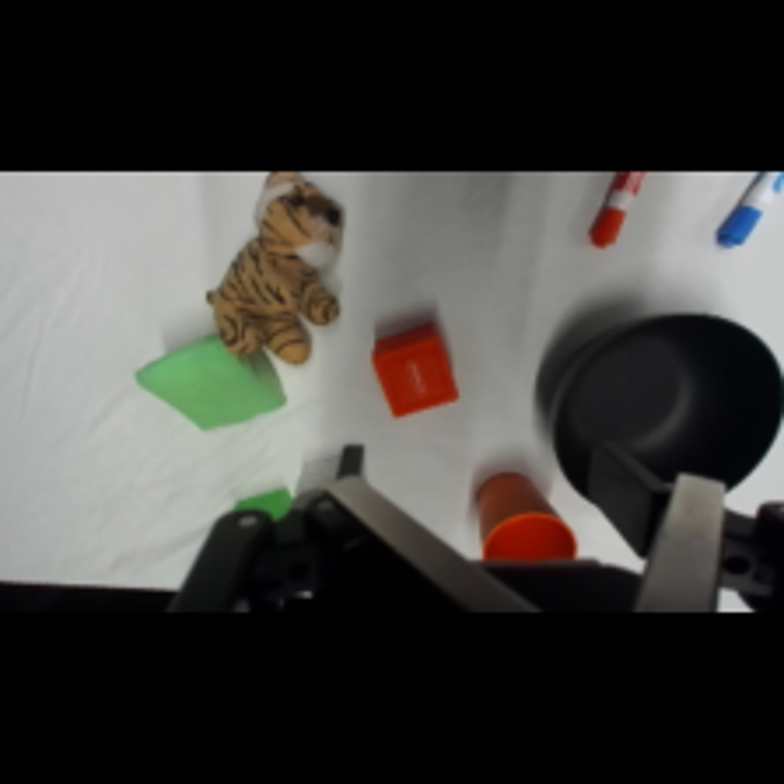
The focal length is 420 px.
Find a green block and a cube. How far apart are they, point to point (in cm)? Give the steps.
Green block: at (211, 383), depth ≈ 34.7 cm
Cube: at (414, 372), depth ≈ 33.8 cm
Offset in the image plane ≈ 16.6 cm
Depth offset = 34.7 - 33.8 = 0.9 cm
Total distance = sqrt(offset in the image plane^2 + depth offset^2) = sqrt(16.6^2 + 0.9^2) = 16.6 cm
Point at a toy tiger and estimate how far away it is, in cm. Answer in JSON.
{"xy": [281, 274], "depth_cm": 30.5}
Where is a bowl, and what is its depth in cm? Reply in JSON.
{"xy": [666, 411], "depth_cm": 39.1}
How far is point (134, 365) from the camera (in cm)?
39.4
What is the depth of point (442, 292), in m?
0.365
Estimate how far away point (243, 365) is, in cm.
34.5
